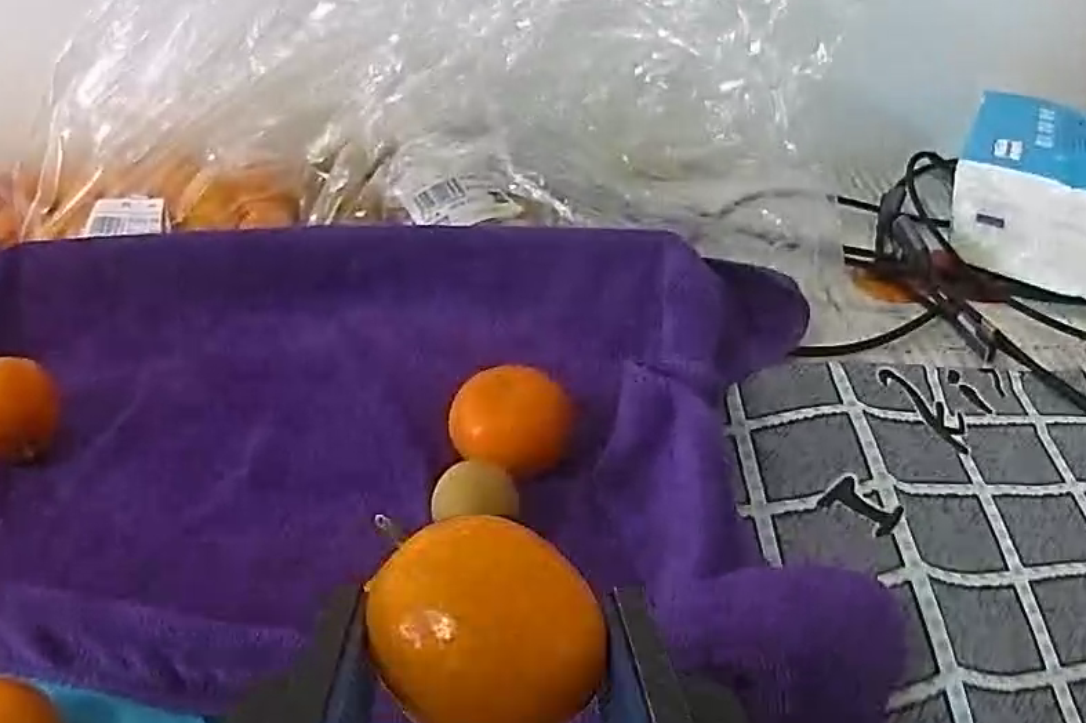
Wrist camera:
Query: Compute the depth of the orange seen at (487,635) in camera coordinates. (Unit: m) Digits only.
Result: 0.099
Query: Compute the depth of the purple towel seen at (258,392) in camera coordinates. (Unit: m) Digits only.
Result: 0.326
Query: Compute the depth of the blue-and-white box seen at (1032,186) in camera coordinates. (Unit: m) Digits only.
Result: 0.331
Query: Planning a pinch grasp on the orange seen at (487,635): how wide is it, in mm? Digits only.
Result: 31
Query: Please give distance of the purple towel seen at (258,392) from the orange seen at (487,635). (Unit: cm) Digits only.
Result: 24.5
